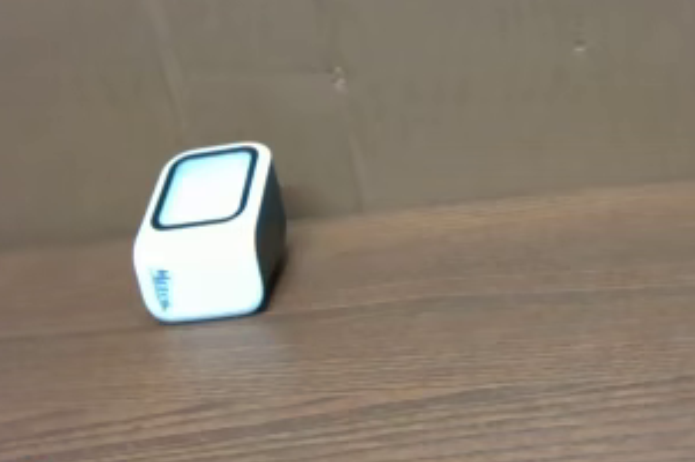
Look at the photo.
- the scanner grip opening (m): 0.107
